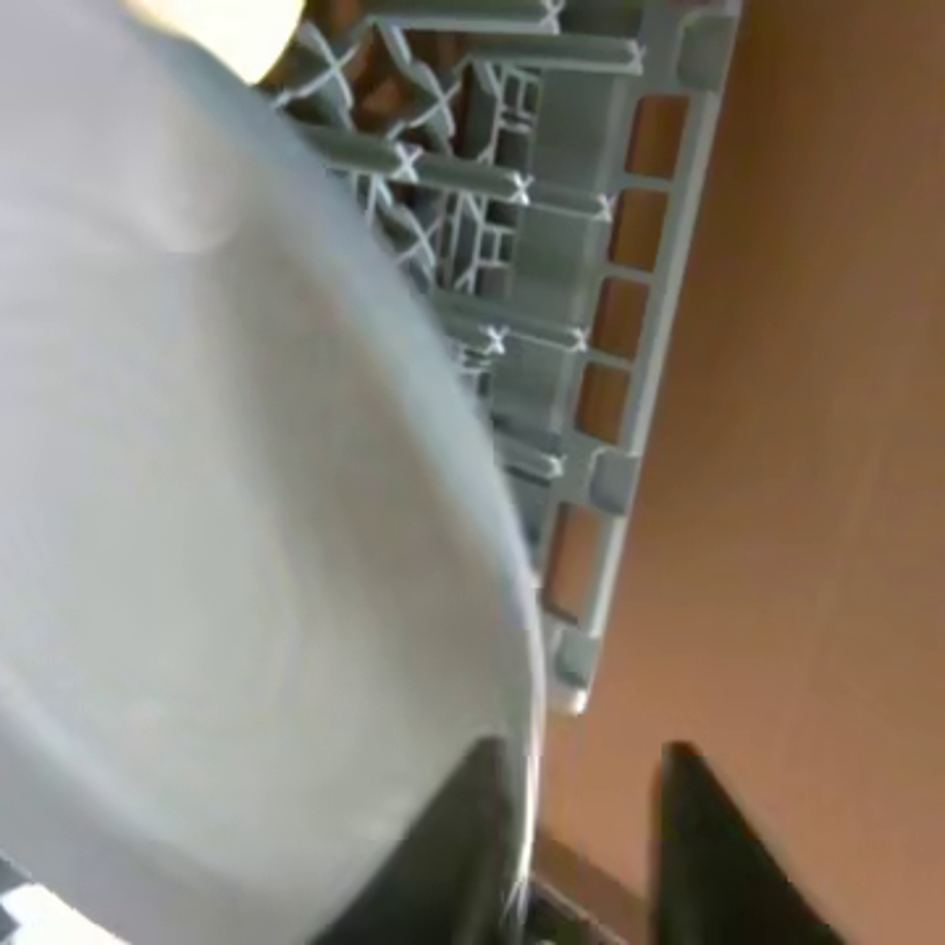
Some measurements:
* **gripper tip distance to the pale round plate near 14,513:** 13 cm
